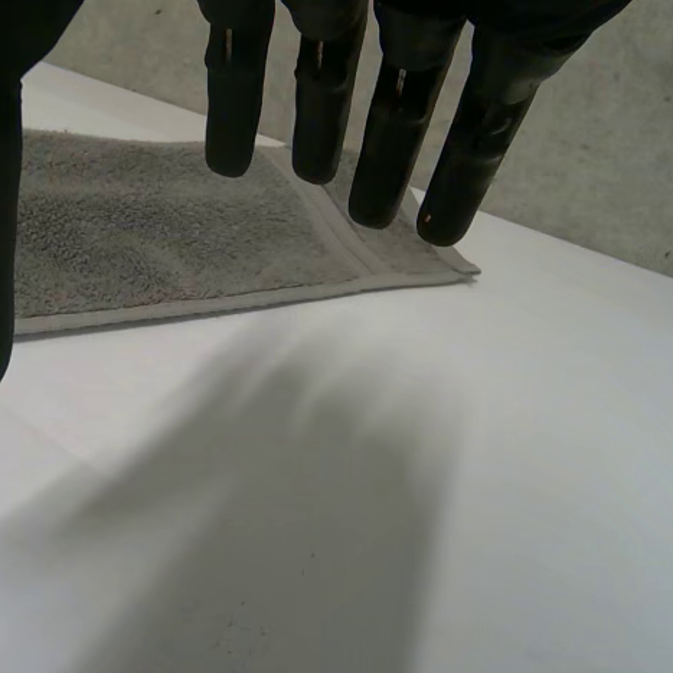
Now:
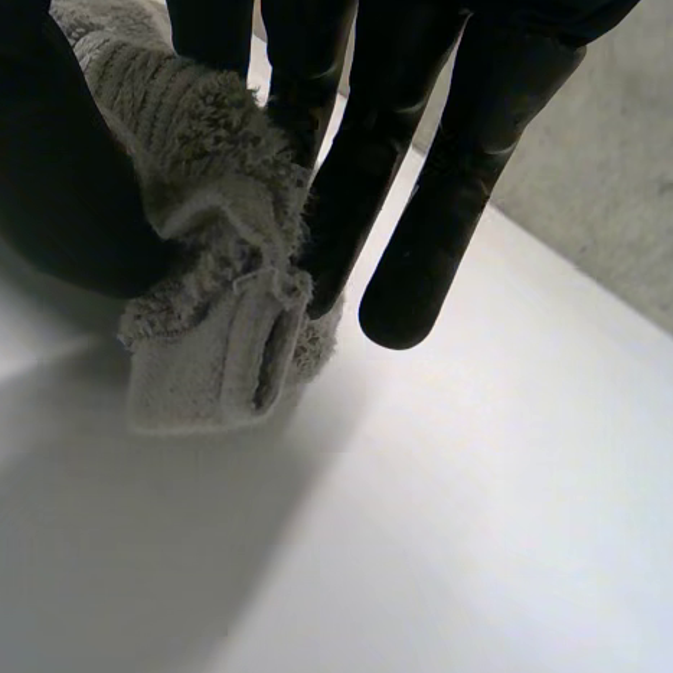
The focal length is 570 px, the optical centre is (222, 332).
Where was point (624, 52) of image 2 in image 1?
[648, 41]
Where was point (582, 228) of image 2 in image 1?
[659, 232]
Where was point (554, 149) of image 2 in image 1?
[598, 158]
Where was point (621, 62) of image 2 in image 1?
[648, 52]
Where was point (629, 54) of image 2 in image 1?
[653, 41]
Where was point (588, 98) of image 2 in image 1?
[621, 97]
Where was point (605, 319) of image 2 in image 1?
out of view
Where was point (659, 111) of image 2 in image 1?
out of view
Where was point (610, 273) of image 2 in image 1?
out of view
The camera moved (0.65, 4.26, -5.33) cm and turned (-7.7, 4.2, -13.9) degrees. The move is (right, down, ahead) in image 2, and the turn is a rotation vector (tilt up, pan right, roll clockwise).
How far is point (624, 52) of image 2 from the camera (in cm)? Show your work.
Match in image 1: (648, 41)
Lens distortion: small
With the camera's turn undone = (648, 41) rotated by (7.7, -4.2, 13.9) degrees = (677, 69)
Parallax in x = 677 - 624 = 53 px
Pixels from centre = 677 - 222 = 455 px
Depth = (focal length × move right - pixels from centre × move ahead) / parallax = (570 × 0.65 - 455 × (-5.33)) / 53 = (370.5 - (-2425.15)) / 53 = 2795.65 / 53 = 52.7 cm
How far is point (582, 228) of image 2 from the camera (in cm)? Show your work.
Match in image 1: (659, 232)
Lens distortion: too large to triangulate
Estimated depth ≈ 59.5 cm
